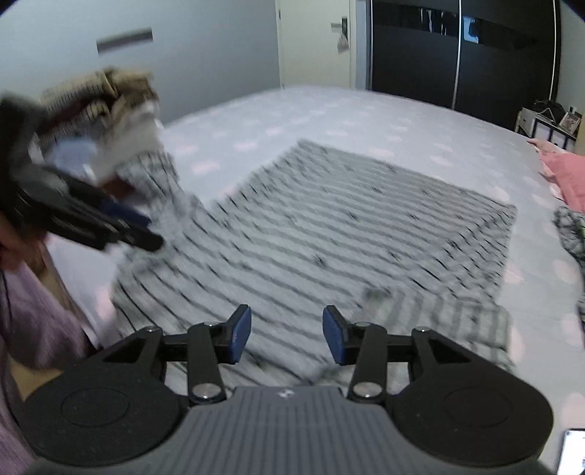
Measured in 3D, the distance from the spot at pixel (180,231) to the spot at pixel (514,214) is 68.6 cm.
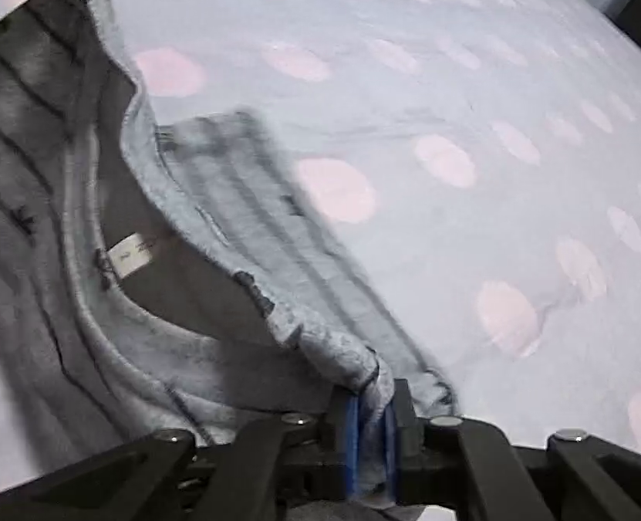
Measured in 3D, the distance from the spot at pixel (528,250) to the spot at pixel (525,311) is 8.6 cm.
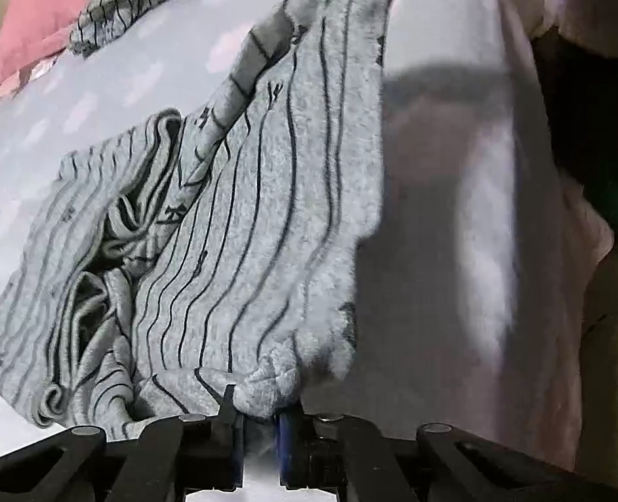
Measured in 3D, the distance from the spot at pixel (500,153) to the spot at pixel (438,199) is 5.0 cm.
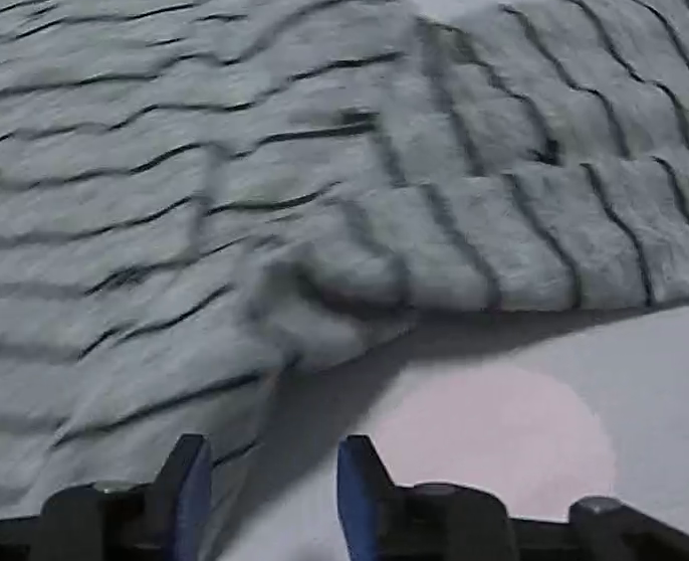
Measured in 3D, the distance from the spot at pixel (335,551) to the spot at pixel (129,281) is 10.7 cm.
